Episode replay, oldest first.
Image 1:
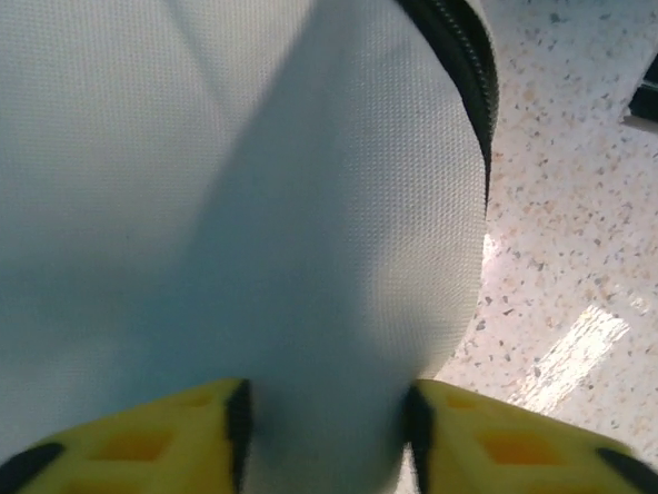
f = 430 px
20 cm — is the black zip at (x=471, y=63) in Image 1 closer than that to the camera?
yes
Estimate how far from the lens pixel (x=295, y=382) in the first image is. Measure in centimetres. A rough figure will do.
9 cm
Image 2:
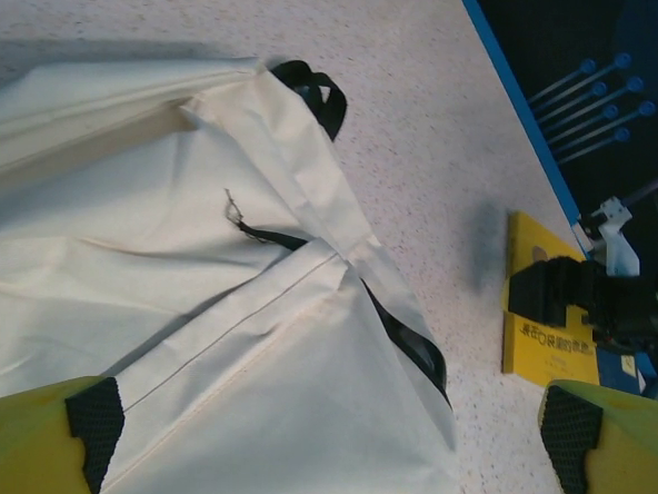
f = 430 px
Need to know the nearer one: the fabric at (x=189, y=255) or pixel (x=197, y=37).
the fabric at (x=189, y=255)
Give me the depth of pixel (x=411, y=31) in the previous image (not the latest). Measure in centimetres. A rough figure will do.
9 cm
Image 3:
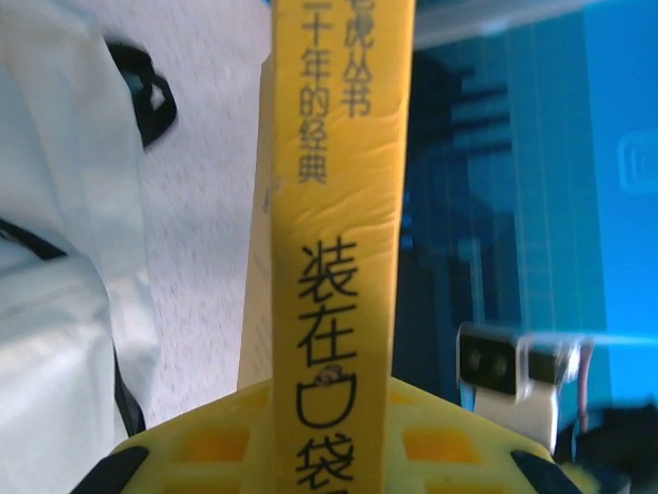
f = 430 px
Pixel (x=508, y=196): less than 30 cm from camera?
no
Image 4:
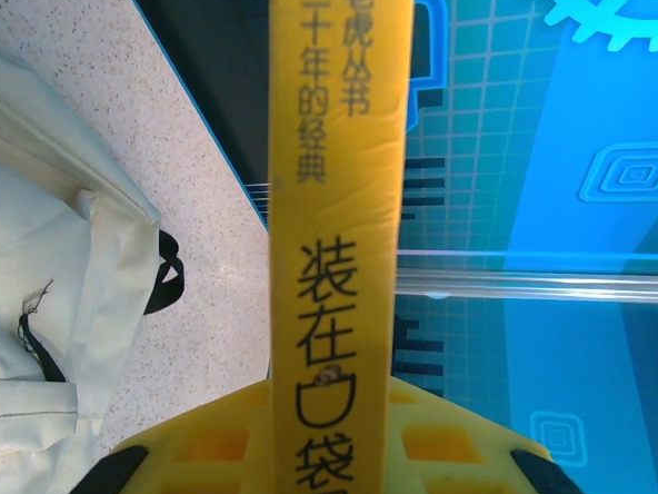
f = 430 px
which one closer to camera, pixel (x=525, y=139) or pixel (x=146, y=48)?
pixel (x=146, y=48)
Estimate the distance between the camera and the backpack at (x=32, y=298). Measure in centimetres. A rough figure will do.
26 cm
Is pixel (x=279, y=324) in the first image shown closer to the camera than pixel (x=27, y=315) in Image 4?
yes
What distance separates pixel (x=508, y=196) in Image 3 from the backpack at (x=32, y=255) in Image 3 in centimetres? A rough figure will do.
62 cm
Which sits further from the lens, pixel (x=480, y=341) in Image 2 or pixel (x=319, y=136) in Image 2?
pixel (x=480, y=341) in Image 2
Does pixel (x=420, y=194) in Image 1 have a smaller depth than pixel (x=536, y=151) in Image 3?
yes
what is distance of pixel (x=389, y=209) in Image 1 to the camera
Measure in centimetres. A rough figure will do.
8 cm
